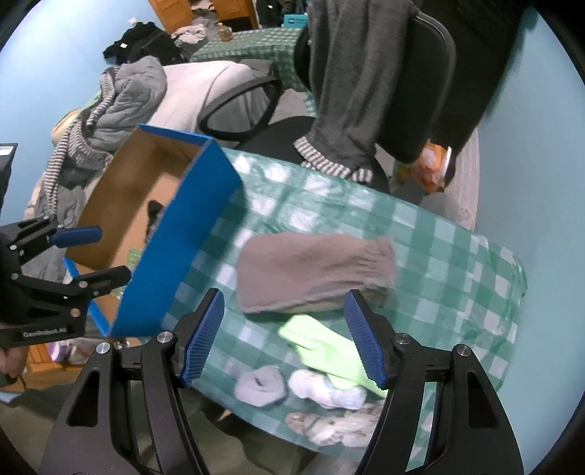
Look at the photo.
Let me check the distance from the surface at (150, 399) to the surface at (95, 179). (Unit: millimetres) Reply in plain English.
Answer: About 1369 millimetres, straight-line.
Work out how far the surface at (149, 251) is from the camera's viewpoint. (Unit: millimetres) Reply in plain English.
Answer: Its depth is about 239 millimetres.
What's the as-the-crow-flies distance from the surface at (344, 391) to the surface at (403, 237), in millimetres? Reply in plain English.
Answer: Just about 216 millimetres.
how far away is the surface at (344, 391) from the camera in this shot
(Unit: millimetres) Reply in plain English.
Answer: 197 millimetres, roughly.
